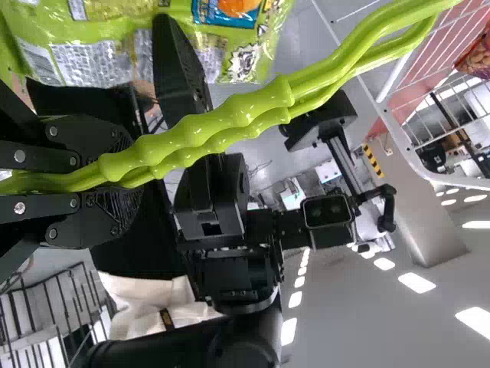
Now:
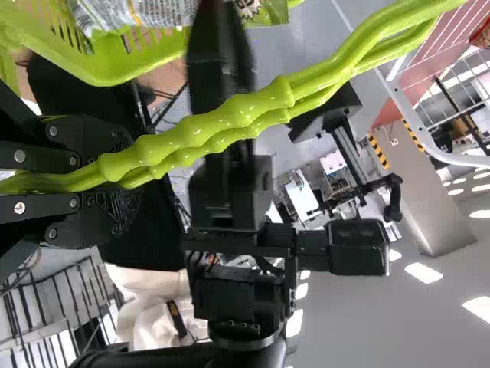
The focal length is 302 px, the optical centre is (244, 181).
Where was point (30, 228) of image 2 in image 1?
on the gripper
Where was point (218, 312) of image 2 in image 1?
moved
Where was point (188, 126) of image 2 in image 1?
moved
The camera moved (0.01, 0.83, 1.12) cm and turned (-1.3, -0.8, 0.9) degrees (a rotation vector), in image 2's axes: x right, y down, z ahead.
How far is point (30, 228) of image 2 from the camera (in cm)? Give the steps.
Match in image 1: it moves with the camera, so can't triangulate
Depth ≈ 12.7 cm
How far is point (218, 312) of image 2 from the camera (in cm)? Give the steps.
Match in image 1: it moved, so can't triangulate
Depth ≈ 25.9 cm
